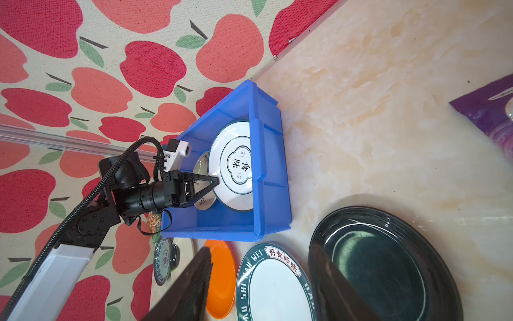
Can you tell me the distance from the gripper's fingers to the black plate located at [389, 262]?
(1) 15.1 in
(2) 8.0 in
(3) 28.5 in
2

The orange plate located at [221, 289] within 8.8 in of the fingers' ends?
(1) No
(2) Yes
1

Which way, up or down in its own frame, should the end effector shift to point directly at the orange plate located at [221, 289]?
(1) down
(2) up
1

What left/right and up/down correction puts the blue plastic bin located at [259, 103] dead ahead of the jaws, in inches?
0.2 in right and 0.8 in up.

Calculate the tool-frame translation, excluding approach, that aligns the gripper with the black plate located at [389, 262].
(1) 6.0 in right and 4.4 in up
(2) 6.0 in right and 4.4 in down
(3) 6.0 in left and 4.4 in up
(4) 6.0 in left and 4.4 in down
2

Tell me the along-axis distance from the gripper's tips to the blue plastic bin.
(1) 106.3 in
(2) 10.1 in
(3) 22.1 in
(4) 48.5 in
2

